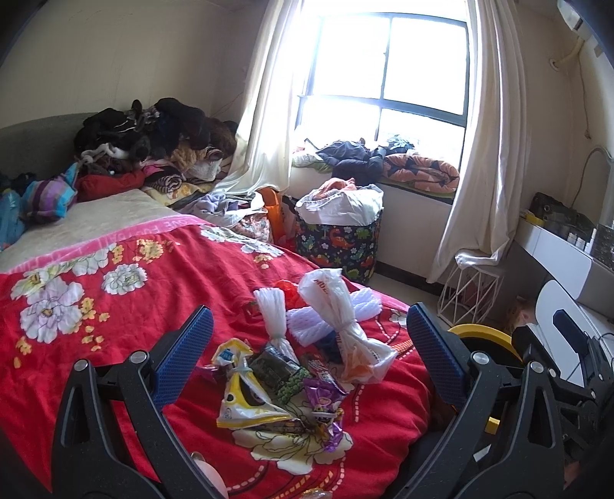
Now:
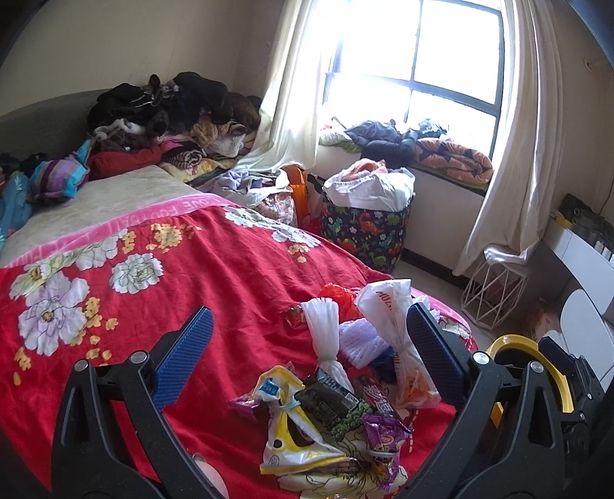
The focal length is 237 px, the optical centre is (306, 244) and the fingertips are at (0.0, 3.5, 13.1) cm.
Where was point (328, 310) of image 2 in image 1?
[275, 296]
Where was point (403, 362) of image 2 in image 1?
[344, 341]
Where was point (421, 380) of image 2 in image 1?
[361, 356]
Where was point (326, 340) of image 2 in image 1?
[274, 321]
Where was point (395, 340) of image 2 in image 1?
[334, 320]
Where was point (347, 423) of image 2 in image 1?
[290, 386]
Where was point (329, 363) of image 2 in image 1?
[278, 340]
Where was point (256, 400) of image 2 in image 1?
[216, 365]
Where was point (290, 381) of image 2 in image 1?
[242, 349]
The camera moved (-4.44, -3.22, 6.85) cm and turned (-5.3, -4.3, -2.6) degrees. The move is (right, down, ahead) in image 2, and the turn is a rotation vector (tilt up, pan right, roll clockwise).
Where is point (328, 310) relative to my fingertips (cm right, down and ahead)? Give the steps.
Same point in image 1: (275, 296)
Lens distortion: small
Without the rotation = (275, 296) rotated by (5.3, 4.3, 2.6) degrees = (292, 272)
Shift in y = 272 - 310 = -38 px
Pixels from centre = 272 - 244 = 28 px
Depth = (focal length * move down - pixels from centre * move ahead) / shift = (237 * (-3.22) - 28 * 6.85) / (-38) = (-763.14 - 191.8) / (-38) = -954.94 / (-38) = 25.1 cm
Right of the camera ~ 2.4 cm
Down from the camera ~ 7.2 cm
From the fingertips = (right, down, depth) - fingertips = (2.4, 7.2, 25.1) - (0.0, 3.5, 13.1) = (2.4, 3.7, 12.0) cm
Would closing now pinch that exact spot? no
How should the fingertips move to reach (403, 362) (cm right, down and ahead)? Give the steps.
Same point in image 1: (344, 341)
Lens distortion: too large to triangulate
Depth by eye ~ 22.6 cm
Right of the camera ~ 11.0 cm
Down from the camera ~ 13.3 cm
From the fingertips = (right, down, depth) - fingertips = (11.0, 13.3, 22.6) - (0.0, 3.5, 13.1) = (11.0, 9.8, 9.5) cm
Would closing now pinch that exact spot? no
